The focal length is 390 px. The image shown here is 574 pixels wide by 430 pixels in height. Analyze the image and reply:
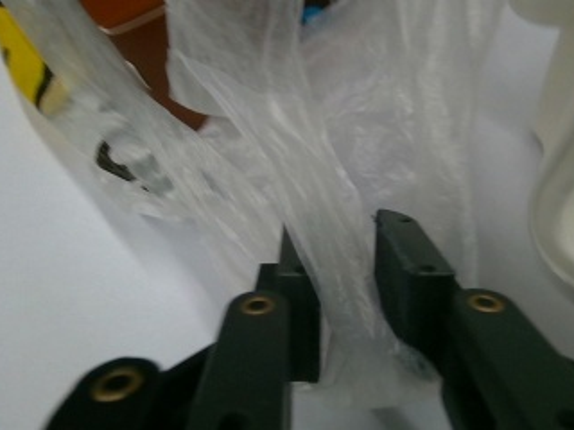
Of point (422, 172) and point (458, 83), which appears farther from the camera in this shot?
point (458, 83)

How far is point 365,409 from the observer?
0.084 meters

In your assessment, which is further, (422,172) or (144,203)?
(144,203)

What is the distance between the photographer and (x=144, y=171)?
0.423 feet

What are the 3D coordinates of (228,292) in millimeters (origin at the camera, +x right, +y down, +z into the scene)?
(-16, 22, 111)

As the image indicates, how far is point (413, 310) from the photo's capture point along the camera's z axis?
0.071 metres

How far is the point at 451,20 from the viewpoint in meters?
0.154

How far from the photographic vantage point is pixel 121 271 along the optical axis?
5.41 inches

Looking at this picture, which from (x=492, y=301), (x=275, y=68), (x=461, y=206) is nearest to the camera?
(x=492, y=301)

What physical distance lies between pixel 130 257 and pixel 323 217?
77 millimetres

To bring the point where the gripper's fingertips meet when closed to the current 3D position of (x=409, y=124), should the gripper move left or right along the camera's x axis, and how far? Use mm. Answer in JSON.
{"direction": "right", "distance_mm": 24}

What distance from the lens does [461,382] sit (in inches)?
2.48

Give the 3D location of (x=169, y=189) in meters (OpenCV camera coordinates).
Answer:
(-0.037, -0.008, 0.128)

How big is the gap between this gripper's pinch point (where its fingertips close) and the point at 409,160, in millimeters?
32

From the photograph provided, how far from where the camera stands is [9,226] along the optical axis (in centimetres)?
15.8

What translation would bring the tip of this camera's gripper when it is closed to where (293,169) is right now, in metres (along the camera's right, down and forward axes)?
(-0.014, -0.020, 0.006)

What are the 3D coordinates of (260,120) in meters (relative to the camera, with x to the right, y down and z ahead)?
(-0.009, -0.032, 0.134)

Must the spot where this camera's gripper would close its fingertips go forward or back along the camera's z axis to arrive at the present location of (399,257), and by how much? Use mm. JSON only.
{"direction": "back", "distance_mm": 37}

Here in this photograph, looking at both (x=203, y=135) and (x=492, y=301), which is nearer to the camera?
(x=492, y=301)

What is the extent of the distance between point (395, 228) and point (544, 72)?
10.7 centimetres

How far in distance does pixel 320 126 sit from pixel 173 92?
4.7 centimetres

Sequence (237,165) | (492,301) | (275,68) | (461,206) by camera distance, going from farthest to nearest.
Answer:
(275,68), (237,165), (461,206), (492,301)

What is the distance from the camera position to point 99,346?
0.413 ft

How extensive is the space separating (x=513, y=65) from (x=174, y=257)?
14.5 centimetres

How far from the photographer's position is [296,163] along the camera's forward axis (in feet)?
0.391

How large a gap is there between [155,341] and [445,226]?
0.304 feet

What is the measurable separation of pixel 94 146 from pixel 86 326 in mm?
60
